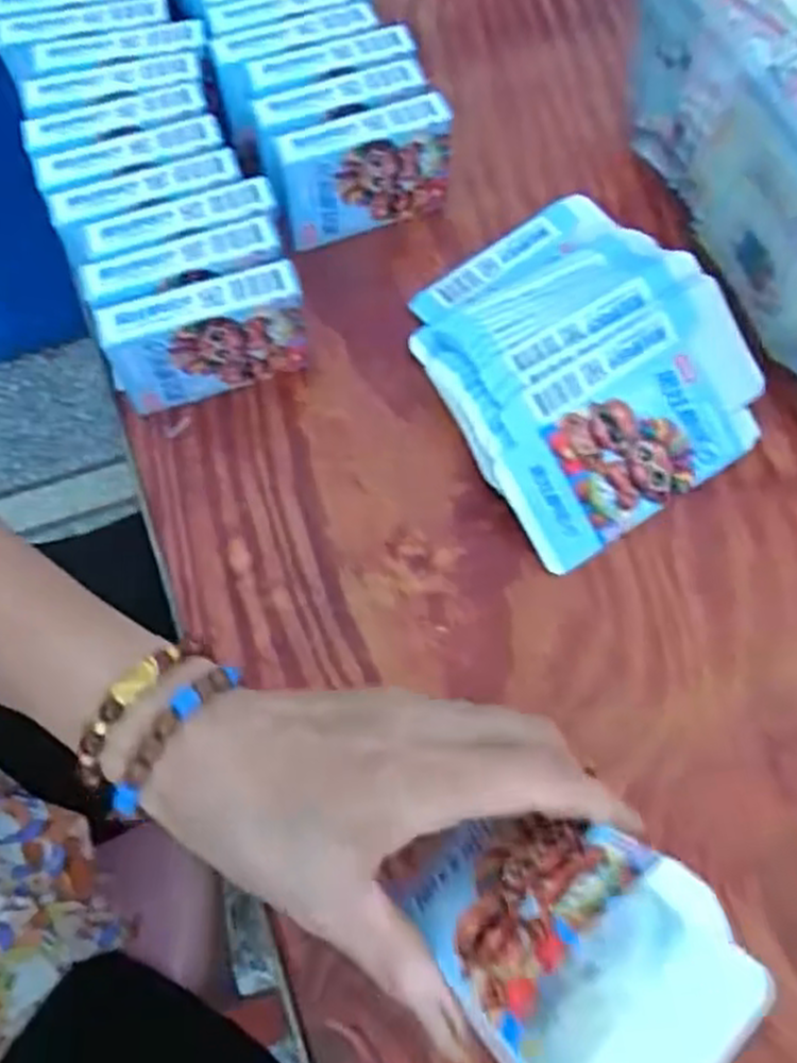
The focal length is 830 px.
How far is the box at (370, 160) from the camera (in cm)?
45.0
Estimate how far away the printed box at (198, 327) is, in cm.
40.5
